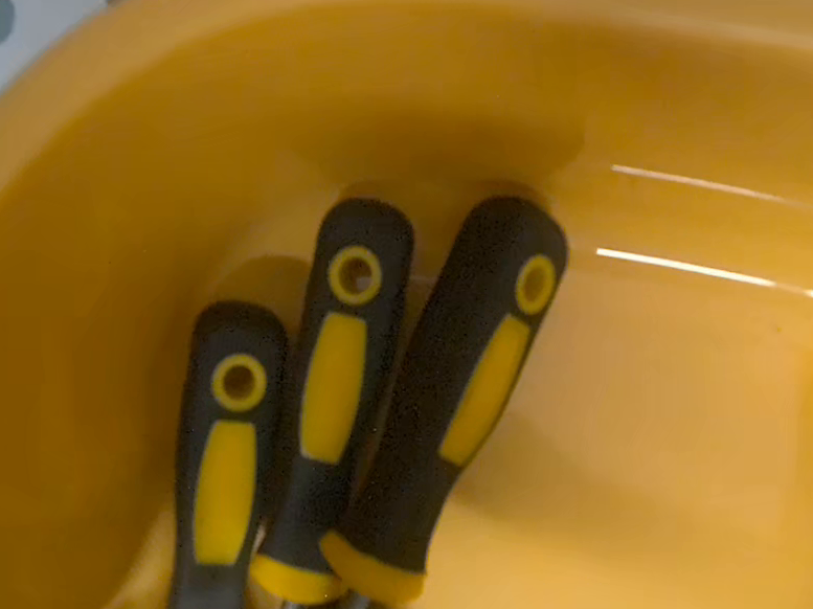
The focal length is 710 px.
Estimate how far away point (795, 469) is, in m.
0.121
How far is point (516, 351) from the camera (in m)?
0.105
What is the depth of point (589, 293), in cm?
12.0
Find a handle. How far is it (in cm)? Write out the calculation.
Pixel: (504, 266)
Edges: (358, 590), (533, 204)
Size in pixels = sqrt((533 - 358)**2 + (590 - 204)**2) = 424 px
Real size ~ 6.0 cm
Depth = focal length * real size / size in pixels = 710 * 6.0 / 424 = 10.0 cm
